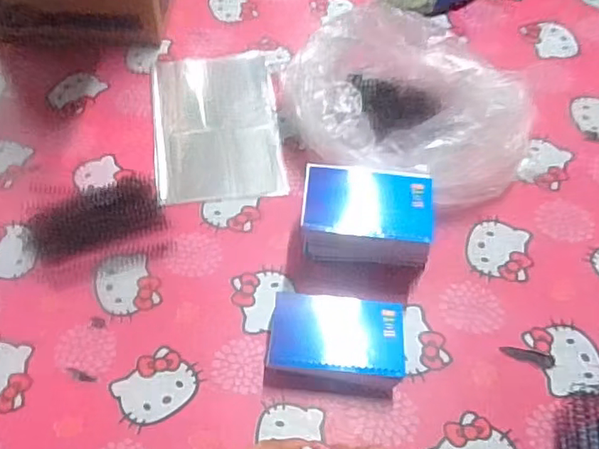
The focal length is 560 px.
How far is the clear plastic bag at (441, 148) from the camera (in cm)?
69.5
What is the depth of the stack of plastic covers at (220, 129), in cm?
77.4
